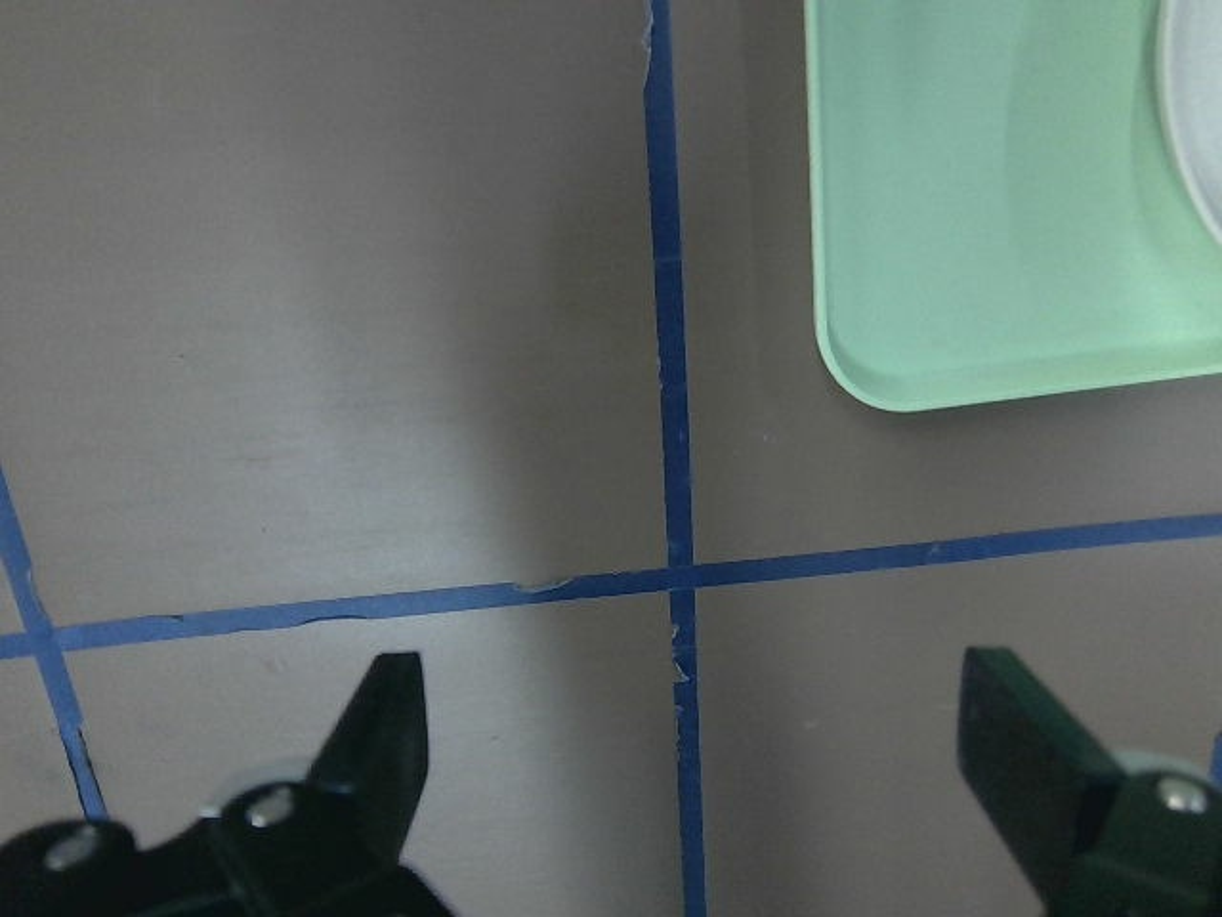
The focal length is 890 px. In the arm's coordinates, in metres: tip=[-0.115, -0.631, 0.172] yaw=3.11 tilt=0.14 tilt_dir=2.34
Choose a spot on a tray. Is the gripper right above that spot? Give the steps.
Tray: at (1016, 247)
Spot straight below the gripper: (620, 421)
Offset right in the image ≈ 0.142 m
Offset up in the image ≈ 0.058 m
Image right, in the arm's axes = (cos(yaw), sin(yaw)) = (cos(3.11), sin(3.11)) = (-1.000, 0.032)
Image up, in the arm's axes = (-sin(yaw), cos(yaw)) = (-0.032, -1.000)
Move = offset right · image right + offset up · image up = 0.142 · (-1.000, 0.032) + 0.058 · (-0.032, -1.000) = (-0.144, -0.053) m
New position = tip + move = (-0.115, -0.631) + (-0.144, -0.053) = (-0.259, -0.684) m
Distance to move = √((-0.144)² + (-0.053)²) = 0.153 m
Lined up (within 0.02 m)? 0.153 ≥ 0.02, so no
